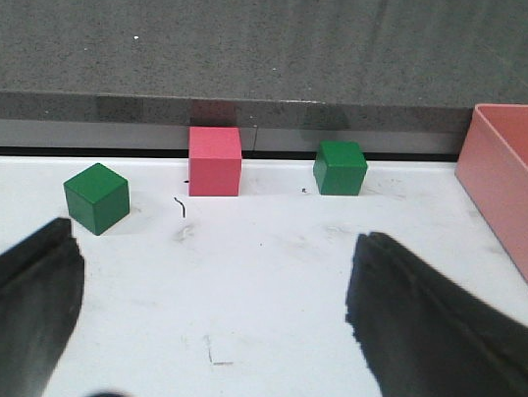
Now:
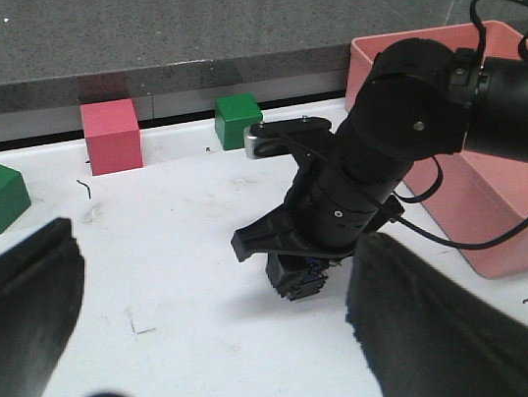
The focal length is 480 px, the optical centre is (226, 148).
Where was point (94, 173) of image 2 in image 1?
[191, 193]
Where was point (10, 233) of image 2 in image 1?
[106, 236]
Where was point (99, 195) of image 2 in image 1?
[193, 215]
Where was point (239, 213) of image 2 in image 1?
[330, 262]
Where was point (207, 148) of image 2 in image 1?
[303, 189]
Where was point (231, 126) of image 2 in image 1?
[332, 171]
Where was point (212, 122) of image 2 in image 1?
[312, 164]
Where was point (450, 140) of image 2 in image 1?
moved
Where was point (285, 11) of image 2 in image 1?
[404, 65]
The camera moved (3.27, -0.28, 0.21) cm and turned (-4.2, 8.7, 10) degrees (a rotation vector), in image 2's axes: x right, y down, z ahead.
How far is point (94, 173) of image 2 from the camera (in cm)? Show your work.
In image 1: (191, 193)
Lens distortion: small
With the camera's turn undone = (191, 193) rotated by (4.2, -8.7, -10) degrees = (123, 170)
Disparity in x = 123 - 94 = 29 px
Pixels from centre = 123 - 226 = -103 px
Depth = (focal length * move right - pixels from centre * move ahead) / disparity = (480 * 3.27 - (-103) * 0.21) / 29 = (1569.6 - (-21.63)) / 29 = 1591.23 / 29 = 54.9 cm
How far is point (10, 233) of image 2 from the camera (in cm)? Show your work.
In image 1: (106, 236)
Lens distortion: small
With the camera's turn undone = (106, 236) rotated by (4.2, -8.7, -10) degrees = (42, 230)
Disparity in x = 42 - 10 = 32 px
Pixels from centre = 42 - 226 = -184 px
Depth = (focal length * move right - pixels from centre * move ahead) / disparity = (480 * 3.27 - (-184) * 0.21) / 32 = (1569.6 - (-38.64)) / 32 = 1608.24 / 32 = 50.3 cm
